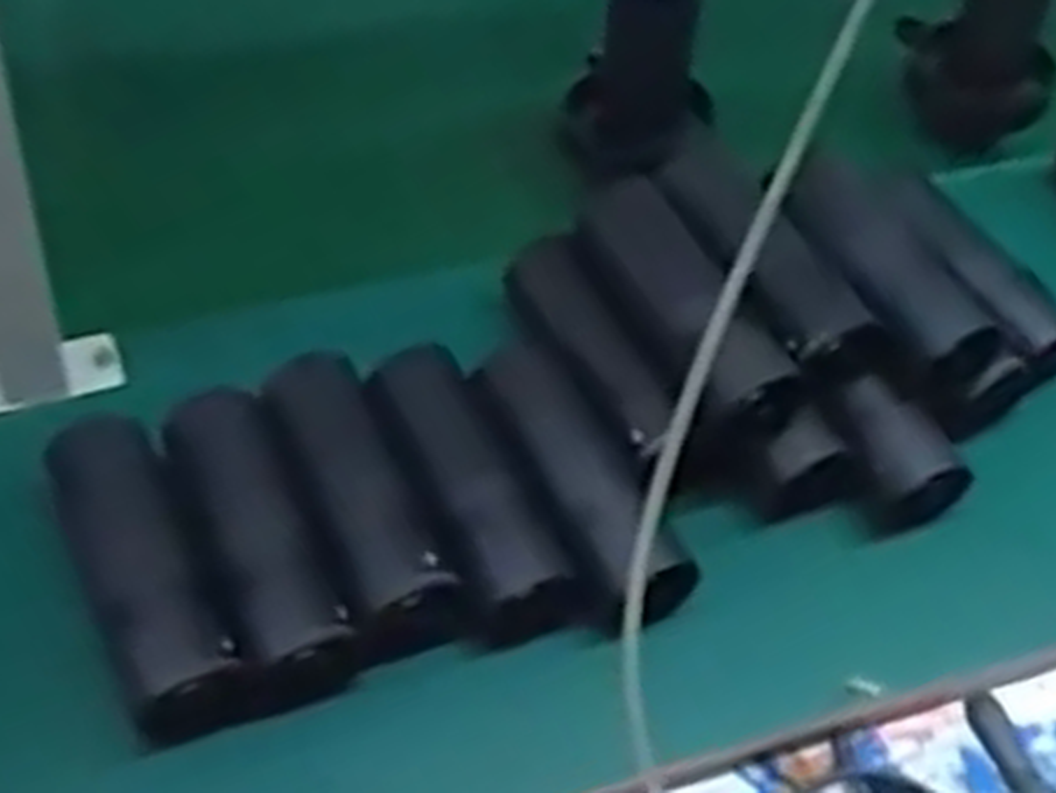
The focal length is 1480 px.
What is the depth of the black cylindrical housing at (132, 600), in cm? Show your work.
Edge pixels: (87, 418), (206, 733)
True size ≈ 16.5 cm
Size in pixels = √((206 − 87)² + (733 − 418)²) = 337 px
Depth = focal length × true size ÷ size in pixels = 1480 × 16.5 ÷ 337 = 72.5 cm
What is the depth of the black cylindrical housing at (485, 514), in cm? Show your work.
Edge pixels: (413, 347), (537, 636)
True size ≈ 16.4 cm
Size in pixels = √((537 − 413)² + (636 − 347)²) = 314 px
Depth = focal length × true size ÷ size in pixels = 1480 × 16.4 ÷ 314 = 77.3 cm
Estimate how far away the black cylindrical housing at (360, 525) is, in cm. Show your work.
Edge pixels: (306, 354), (427, 647)
True size ≈ 16.2 cm
Size in pixels = √((427 − 306)² + (647 − 354)²) = 317 px
Depth = focal length × true size ÷ size in pixels = 1480 × 16.2 ÷ 317 = 75.6 cm
